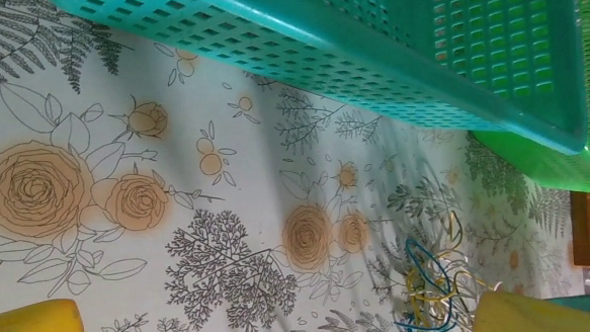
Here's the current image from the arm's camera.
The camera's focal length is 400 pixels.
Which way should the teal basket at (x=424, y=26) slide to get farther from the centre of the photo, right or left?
right
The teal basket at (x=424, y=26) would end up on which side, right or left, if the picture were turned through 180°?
left
